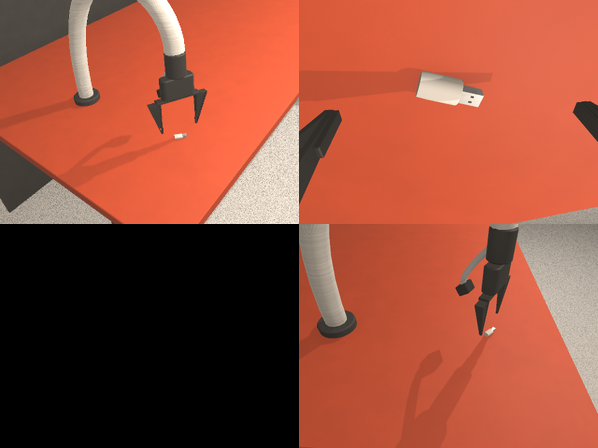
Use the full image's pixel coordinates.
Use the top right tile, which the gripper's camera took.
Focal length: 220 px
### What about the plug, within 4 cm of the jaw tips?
yes

